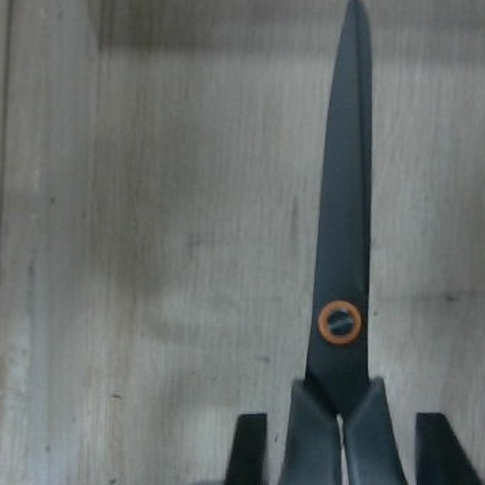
**Vertical offset of the scissors @ (x=339, y=224) w.r.t. gripper axis, end-effector frame. I need it in centimetres. Use signs: + is down.**
-5.8

**I'd like the distance from the camera to the scissors @ (x=339, y=224). I need it in centimetres.**
15.4

